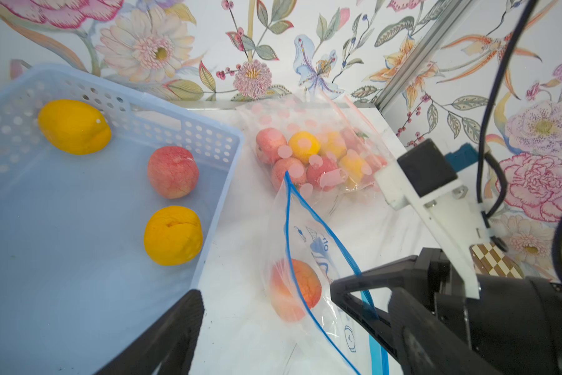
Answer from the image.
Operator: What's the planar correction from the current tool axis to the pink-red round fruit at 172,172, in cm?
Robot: 16.3 cm to the left / 2.5 cm down
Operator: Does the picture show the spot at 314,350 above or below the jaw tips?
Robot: below
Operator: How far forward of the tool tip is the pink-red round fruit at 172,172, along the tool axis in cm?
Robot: 18.9 cm
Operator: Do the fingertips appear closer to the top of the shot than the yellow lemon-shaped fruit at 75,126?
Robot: no
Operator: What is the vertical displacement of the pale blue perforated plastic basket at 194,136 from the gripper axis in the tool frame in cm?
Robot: 0.2 cm up
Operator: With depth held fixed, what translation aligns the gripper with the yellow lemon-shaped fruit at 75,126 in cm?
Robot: 26.9 cm to the left / 3.1 cm up
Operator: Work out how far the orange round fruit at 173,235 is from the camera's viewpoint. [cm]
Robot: 23.7 cm
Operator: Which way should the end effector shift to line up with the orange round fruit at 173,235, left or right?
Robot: left
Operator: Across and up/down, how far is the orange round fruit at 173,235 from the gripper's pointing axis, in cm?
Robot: 13.9 cm to the left / 6.9 cm down
